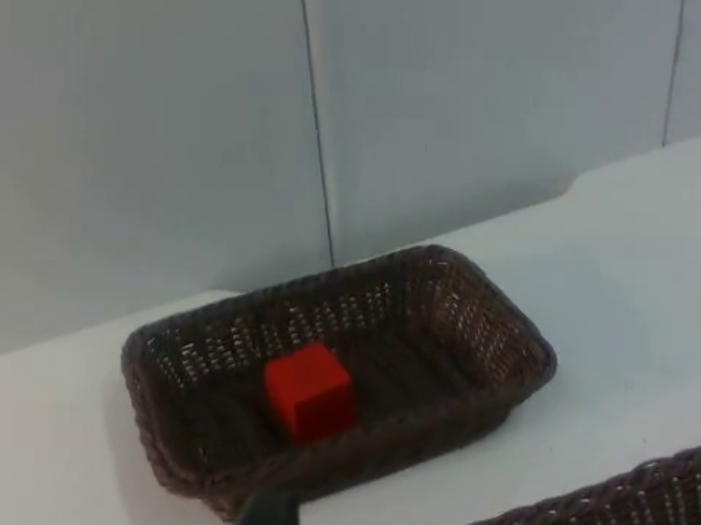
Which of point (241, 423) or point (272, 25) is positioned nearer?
point (241, 423)

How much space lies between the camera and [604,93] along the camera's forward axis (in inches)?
37.09

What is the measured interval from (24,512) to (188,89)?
0.353m

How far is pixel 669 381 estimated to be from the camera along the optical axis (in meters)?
0.715

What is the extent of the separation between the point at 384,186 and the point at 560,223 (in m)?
0.181

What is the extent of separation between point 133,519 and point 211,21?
386 millimetres

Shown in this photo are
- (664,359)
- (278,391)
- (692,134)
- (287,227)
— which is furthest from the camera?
(692,134)

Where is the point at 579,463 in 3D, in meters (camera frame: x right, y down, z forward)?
(0.163, 0.144, 0.650)

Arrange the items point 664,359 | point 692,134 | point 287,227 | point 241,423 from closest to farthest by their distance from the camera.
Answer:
1. point 241,423
2. point 664,359
3. point 287,227
4. point 692,134

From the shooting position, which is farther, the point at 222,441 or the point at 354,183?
the point at 354,183

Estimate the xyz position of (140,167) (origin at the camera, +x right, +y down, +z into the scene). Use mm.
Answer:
(-177, -80, 765)

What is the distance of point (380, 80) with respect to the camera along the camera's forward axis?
2.685 feet

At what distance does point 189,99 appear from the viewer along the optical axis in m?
0.750

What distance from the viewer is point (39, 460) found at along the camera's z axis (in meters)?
0.691

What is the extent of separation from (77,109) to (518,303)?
0.408 metres

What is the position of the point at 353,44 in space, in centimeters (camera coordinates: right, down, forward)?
(0.2, -18.6, 78.7)

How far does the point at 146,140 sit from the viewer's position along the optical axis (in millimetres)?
754

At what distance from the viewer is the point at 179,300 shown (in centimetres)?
85.3

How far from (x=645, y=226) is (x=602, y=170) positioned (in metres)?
0.117

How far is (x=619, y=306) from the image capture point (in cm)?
79.6

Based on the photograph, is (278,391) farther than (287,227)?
No

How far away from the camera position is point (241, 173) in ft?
2.658

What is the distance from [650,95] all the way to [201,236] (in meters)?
0.495
